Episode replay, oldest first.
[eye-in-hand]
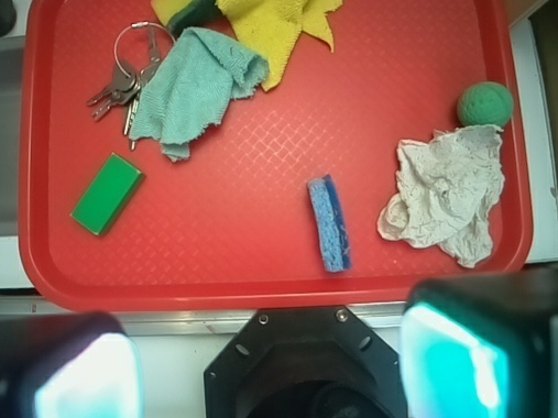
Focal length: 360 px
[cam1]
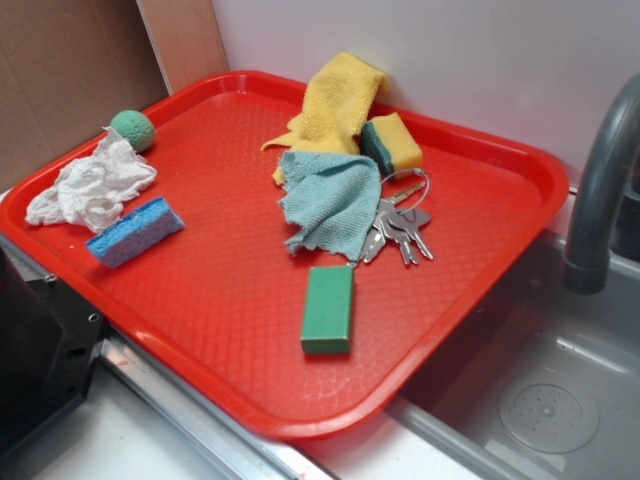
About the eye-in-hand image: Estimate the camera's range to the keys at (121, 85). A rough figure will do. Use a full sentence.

Along the camera's viewing axis, the keys at (121, 85) are 31 cm out.

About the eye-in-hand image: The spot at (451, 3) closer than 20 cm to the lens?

no

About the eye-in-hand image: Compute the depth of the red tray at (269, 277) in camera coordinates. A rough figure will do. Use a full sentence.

The image puts the red tray at (269, 277) at a depth of 30 cm.

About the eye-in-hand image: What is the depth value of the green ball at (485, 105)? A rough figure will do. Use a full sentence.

The range from the camera to the green ball at (485, 105) is 29 cm.

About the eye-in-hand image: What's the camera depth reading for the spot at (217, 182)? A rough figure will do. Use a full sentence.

The estimated depth of the spot at (217, 182) from the camera is 31 cm.

